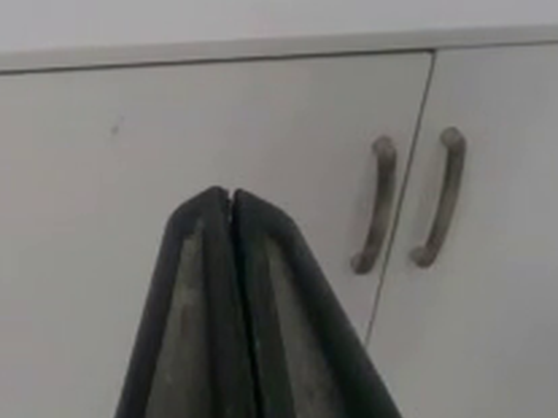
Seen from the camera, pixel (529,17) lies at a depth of 48 centimeters.
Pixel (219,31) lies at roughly 44 centimeters from the camera.
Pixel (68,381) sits 54 centimeters from the camera.
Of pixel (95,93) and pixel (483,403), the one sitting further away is pixel (483,403).
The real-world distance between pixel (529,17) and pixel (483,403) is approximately 31 centimeters.
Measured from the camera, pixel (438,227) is 53 centimeters away.
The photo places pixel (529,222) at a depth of 56 centimeters.
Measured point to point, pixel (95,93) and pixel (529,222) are 28 centimeters apart.
